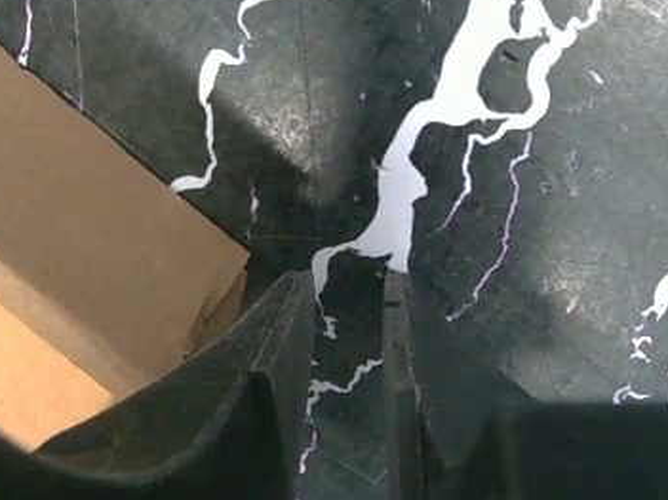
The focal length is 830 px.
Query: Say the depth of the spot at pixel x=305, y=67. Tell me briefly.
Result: The spot at pixel x=305, y=67 is at a depth of 14.2 cm.
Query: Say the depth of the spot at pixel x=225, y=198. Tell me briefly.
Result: The spot at pixel x=225, y=198 is at a depth of 15.3 cm.
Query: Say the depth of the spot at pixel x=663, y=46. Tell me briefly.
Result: The spot at pixel x=663, y=46 is at a depth of 13.1 cm.
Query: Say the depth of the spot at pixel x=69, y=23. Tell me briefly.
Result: The spot at pixel x=69, y=23 is at a depth of 14.5 cm.
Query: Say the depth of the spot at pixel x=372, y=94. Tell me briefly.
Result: The spot at pixel x=372, y=94 is at a depth of 14.1 cm.
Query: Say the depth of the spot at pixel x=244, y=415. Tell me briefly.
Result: The spot at pixel x=244, y=415 is at a depth of 9.5 cm.
